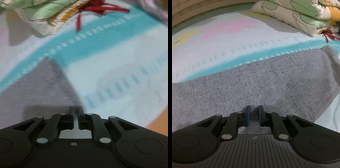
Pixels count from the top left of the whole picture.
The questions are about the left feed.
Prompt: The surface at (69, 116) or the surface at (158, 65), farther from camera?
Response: The surface at (158, 65)

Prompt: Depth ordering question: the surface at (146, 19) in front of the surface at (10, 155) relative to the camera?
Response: Nope

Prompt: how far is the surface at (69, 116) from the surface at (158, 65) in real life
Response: Roughly 21.1 cm

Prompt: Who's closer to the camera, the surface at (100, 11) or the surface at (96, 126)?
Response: The surface at (96, 126)

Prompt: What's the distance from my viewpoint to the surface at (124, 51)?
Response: Roughly 21.1 cm

